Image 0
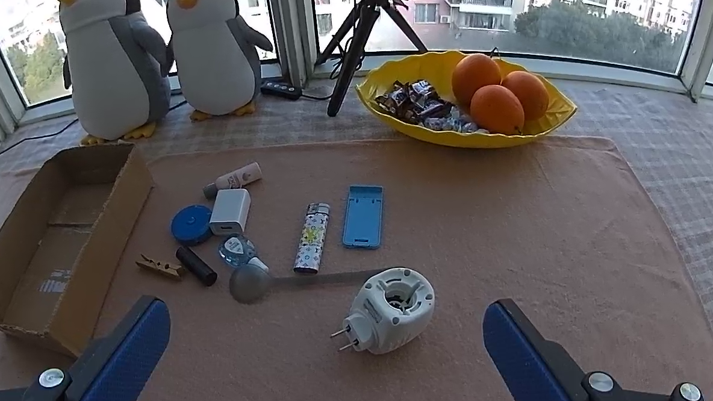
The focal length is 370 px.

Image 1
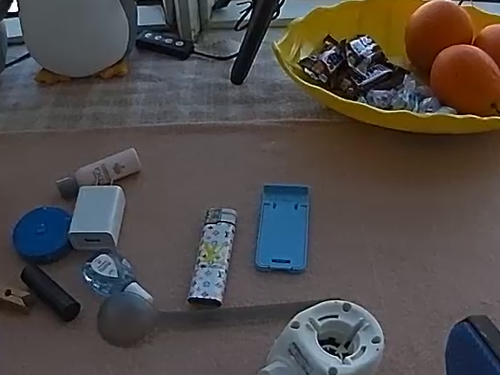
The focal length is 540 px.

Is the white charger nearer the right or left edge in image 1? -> left
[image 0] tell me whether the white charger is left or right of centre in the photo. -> left
